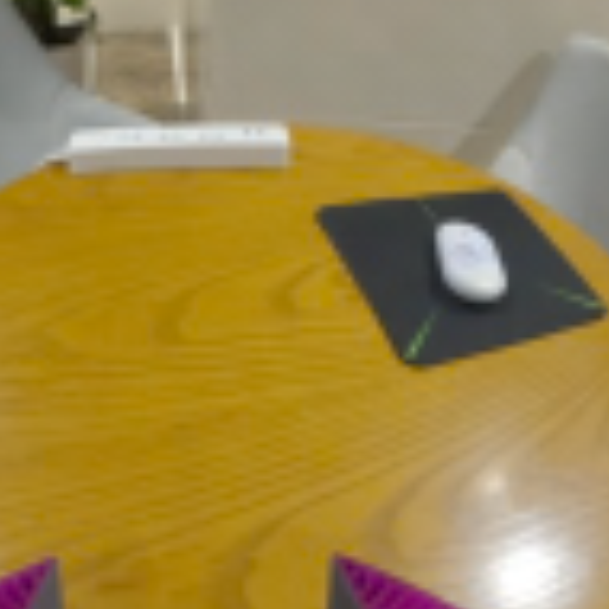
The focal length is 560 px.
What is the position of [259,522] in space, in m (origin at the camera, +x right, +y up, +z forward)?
(-0.024, -0.130, 0.320)

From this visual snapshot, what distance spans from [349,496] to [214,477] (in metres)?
0.09

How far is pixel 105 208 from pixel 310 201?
0.20 metres

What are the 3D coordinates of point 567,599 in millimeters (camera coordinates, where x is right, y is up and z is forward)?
(184, -183, 301)

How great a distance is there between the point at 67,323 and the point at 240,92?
738 mm

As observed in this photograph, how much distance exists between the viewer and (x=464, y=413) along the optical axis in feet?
1.29

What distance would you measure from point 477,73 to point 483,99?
6.8 centimetres

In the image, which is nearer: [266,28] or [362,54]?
[266,28]

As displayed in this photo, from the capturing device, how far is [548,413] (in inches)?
15.91

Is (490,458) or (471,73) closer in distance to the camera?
(490,458)

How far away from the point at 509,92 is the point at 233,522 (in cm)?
112.3

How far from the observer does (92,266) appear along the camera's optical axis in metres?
0.46

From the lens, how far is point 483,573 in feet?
1.02

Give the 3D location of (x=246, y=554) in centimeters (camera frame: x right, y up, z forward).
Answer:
(-3.0, -14.5, 30.4)

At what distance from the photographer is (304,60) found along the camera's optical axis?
0.99 m

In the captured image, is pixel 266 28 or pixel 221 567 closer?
pixel 221 567

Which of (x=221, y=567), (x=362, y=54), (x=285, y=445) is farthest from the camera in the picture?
(x=362, y=54)

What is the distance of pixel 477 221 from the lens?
56.4cm

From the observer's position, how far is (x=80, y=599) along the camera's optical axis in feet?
0.88

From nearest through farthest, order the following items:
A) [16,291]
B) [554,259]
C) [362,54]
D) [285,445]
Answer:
[285,445] → [16,291] → [554,259] → [362,54]

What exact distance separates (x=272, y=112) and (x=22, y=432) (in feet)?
2.84

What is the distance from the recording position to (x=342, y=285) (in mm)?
472

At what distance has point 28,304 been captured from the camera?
16.49 inches
